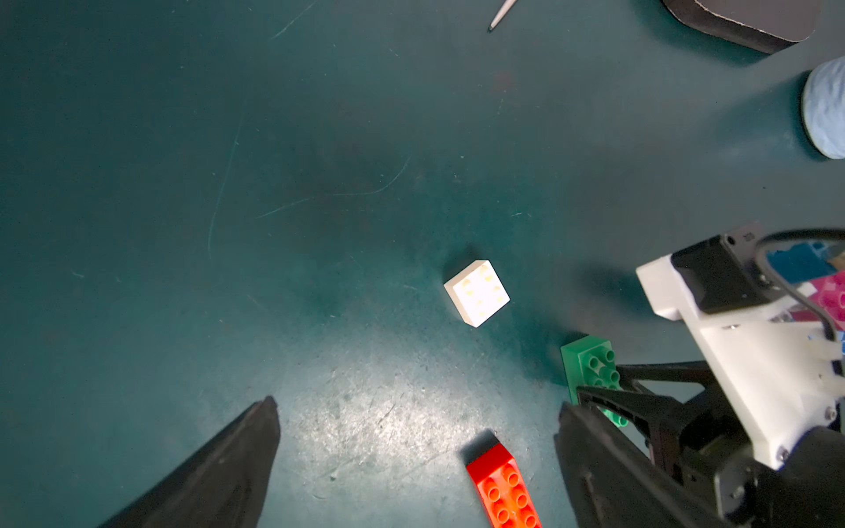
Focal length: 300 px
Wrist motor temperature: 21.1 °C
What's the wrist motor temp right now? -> The wrist motor is at 21.1 °C.
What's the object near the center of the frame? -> It's a small cream-colored toy building brick.
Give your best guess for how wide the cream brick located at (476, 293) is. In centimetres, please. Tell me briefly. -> Looks like 3.5 cm.
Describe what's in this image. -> A dark green tabletop with a few toy building bricks on it, a gripper's fingers at the bottom edge and another robot arm with a black gripper at the right.
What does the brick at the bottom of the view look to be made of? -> Hard, shiny plastic
